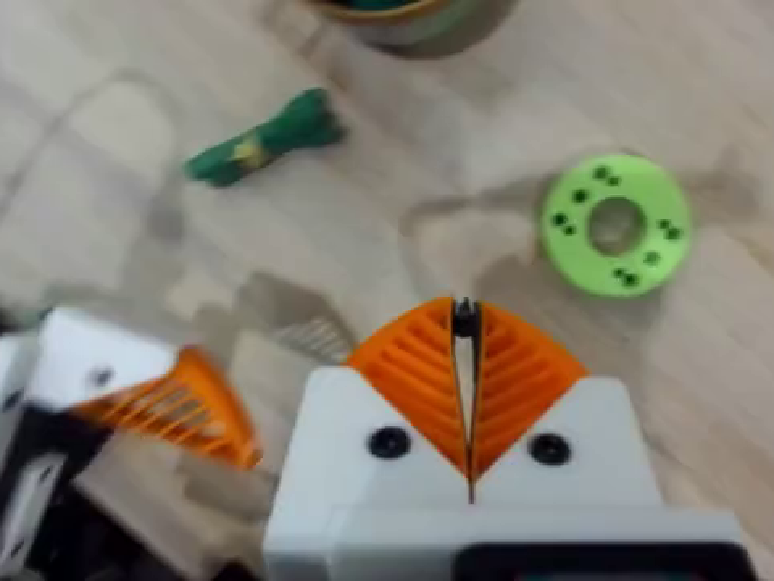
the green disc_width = 9.0 cm.
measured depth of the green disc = 35.7 cm.
